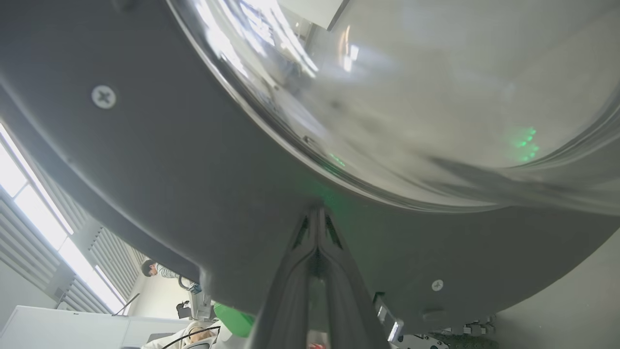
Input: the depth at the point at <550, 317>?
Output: Approximately 0.358 m.
